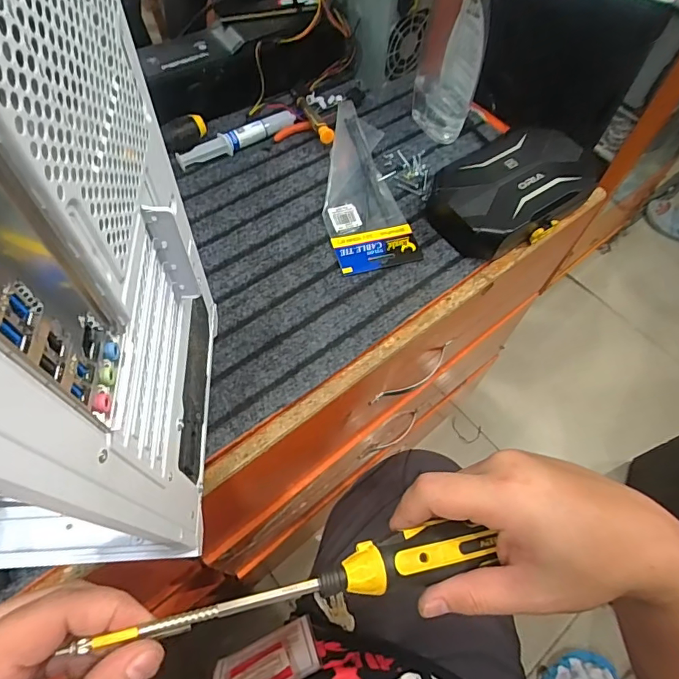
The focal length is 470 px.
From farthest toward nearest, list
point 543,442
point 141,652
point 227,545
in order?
point 543,442 > point 227,545 > point 141,652

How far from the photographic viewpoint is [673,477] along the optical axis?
3.393ft

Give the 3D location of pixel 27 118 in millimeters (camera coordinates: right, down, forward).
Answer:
(-86, -61, 129)

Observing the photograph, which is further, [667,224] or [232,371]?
[667,224]

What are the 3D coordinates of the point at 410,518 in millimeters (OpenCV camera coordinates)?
(43, 107, 281)

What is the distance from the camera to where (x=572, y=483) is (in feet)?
0.876

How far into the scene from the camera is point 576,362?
1.480 meters

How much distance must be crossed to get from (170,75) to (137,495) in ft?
1.569

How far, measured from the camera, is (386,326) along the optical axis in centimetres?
45.8

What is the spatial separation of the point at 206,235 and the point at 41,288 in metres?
0.384

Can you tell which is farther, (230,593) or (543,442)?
(543,442)

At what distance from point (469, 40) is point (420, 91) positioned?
82 millimetres

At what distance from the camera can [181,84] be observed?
0.527 metres

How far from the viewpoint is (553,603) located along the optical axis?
0.256 m

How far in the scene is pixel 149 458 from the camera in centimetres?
23.6

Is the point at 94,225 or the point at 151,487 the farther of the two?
the point at 151,487

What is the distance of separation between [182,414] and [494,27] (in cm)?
60.3

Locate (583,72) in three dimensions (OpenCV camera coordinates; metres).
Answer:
(0.309, -0.340, 0.594)

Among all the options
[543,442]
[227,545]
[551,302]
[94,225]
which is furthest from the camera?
[551,302]

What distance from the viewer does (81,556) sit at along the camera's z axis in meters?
0.328

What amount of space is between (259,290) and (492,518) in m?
0.309

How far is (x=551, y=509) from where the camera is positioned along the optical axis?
0.251 m

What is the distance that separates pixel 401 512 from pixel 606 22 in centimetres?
62.5
